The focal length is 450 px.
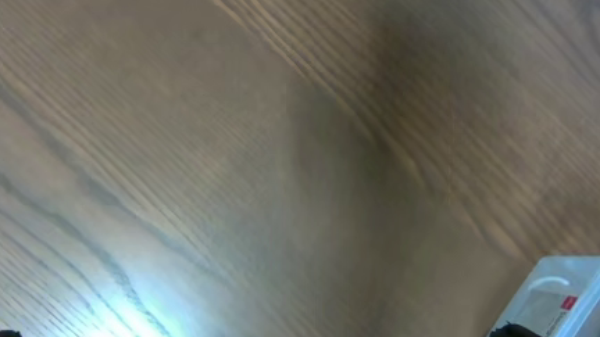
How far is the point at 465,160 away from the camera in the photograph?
0.429 metres

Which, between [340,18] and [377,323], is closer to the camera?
[377,323]

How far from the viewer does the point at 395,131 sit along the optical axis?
0.421 m

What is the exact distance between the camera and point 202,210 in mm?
386

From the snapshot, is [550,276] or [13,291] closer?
[13,291]

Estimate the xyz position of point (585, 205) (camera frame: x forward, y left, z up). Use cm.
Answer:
(44.2, -27.1, -3.6)

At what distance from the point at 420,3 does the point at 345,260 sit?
0.252 meters

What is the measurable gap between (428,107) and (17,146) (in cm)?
36.5

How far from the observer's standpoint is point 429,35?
1.440 feet

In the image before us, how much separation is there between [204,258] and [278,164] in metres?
0.104

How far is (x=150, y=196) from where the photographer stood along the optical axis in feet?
1.248

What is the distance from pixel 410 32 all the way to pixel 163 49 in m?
0.228

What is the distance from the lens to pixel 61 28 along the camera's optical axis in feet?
1.266

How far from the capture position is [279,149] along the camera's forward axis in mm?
403

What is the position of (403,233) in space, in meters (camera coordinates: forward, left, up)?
(0.411, -0.093, -0.059)

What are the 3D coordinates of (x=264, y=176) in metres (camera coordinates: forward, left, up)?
(0.398, 0.032, -0.008)

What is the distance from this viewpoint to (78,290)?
362 mm

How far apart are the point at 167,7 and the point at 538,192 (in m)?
0.382

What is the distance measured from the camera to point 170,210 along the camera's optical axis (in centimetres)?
38.1

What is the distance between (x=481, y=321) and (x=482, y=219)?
3.62 inches
